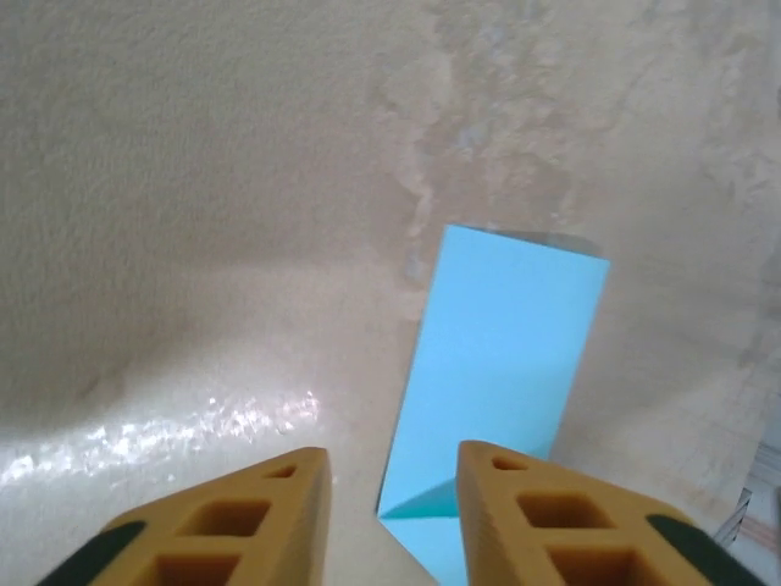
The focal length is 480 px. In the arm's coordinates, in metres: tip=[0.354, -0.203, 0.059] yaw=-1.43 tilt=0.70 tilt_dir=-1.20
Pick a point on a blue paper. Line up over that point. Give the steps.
Blue paper: pixel (510, 308)
Going straight down, the gripper lands at: (287, 382)
Offset right in the image ~ 0.090 m
Offset up in the image ~ 0.000 m
Image right, in the arm's axes = (cos(yaw), sin(yaw)) = (cos(-1.43), sin(-1.43)) = (0.140, -0.990)
Image up, in the arm's axes = (-sin(yaw), cos(yaw)) = (0.990, 0.140)
Move = offset right * image right + offset up * image up = 0.090 * (0.140, -0.990) + 0.000 * (0.990, 0.140) = (0.013, -0.089) m
Target = tip + move = (0.354, -0.203) + (0.013, -0.089) = (0.367, -0.292) m
Distance to move = sqrt(0.013**2 + (-0.089)**2) = 0.090 m
Lined up already (within 0.02 m)? 0.090 >= 0.02, so no
